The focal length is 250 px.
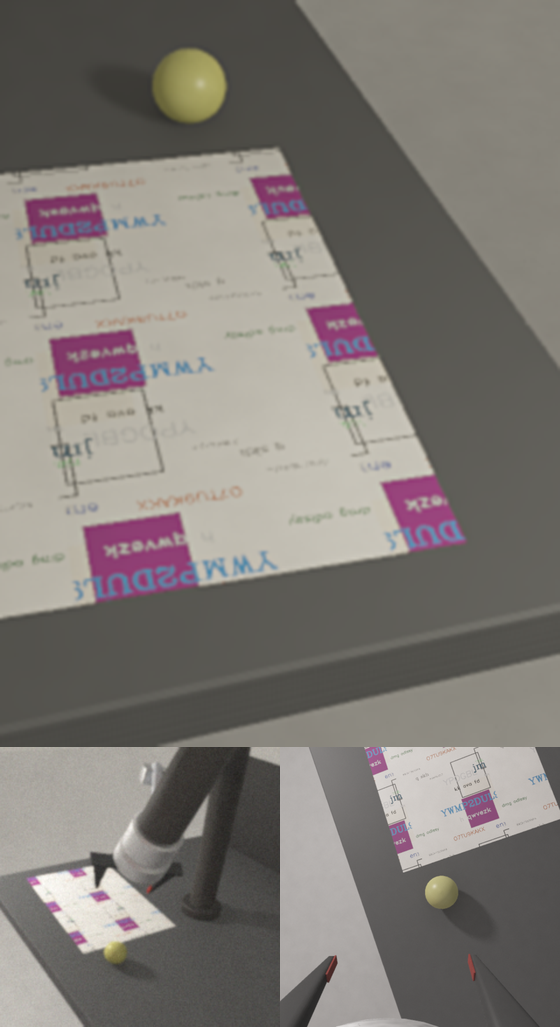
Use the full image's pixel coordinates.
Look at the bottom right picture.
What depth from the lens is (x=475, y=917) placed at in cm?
31.7

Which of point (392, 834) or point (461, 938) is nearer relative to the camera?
point (461, 938)

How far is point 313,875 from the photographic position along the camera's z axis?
1.224 meters

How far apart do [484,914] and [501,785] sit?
6.58 inches

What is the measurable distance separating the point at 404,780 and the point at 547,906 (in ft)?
0.809

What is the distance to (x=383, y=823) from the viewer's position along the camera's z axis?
0.344 metres

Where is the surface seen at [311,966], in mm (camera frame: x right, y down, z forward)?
(-504, 371, 1192)

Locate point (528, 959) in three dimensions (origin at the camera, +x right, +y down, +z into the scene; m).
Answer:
(0.131, 0.087, 0.304)

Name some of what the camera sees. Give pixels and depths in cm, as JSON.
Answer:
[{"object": "ball", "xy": [441, 892], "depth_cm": 28.6}]

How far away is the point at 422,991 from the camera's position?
0.320m

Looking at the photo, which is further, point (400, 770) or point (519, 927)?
point (400, 770)

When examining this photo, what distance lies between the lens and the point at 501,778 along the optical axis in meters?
0.324

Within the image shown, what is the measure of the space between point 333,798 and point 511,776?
9.56 inches

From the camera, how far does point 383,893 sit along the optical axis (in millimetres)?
337

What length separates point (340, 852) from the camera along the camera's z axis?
3.975 feet

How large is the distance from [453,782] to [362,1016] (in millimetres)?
1120

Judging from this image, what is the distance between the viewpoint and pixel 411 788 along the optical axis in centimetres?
34.1

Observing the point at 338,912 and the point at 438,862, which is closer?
the point at 438,862
